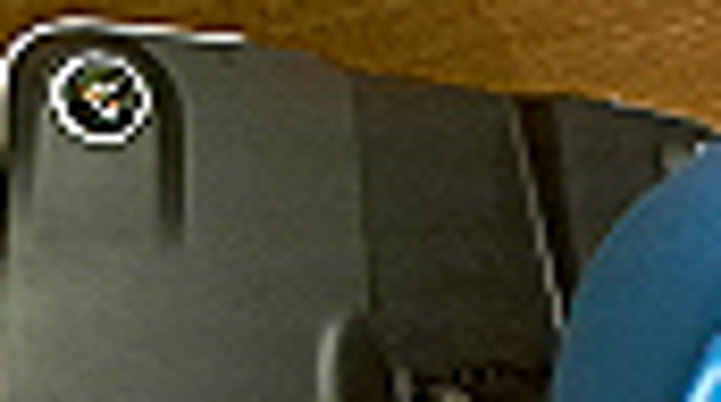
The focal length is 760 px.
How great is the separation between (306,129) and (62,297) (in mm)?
190

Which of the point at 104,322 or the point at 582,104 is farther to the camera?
the point at 582,104

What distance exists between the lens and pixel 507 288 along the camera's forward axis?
1.991ft

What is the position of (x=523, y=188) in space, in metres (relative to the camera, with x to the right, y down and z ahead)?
(0.144, -0.011, 0.658)

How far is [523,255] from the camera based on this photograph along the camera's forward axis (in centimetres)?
63.0

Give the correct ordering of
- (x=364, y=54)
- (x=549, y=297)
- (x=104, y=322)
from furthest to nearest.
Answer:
(x=364, y=54) → (x=549, y=297) → (x=104, y=322)

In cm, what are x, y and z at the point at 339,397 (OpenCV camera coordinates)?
(-1.2, 12.5, 47.9)

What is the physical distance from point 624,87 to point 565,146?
1.519 ft

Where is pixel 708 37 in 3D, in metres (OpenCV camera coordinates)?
(0.518, -0.244, 1.097)

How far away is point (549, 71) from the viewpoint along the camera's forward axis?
1007 mm

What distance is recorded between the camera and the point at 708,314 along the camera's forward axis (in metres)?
0.145

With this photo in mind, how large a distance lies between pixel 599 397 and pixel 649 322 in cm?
2.3

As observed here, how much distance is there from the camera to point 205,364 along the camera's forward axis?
46.5 cm

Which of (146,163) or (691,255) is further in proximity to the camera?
(146,163)

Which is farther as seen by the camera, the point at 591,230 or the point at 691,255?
the point at 591,230

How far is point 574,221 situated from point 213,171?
11.84 inches

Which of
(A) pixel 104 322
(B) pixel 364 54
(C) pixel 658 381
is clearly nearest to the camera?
(C) pixel 658 381

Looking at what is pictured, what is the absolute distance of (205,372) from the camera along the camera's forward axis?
0.463 meters

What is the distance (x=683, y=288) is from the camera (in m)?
0.158

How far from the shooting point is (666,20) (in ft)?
3.520

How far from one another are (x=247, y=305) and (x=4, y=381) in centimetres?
13.8

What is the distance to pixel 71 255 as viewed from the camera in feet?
1.513

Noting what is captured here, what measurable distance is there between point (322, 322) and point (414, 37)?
53.5 cm
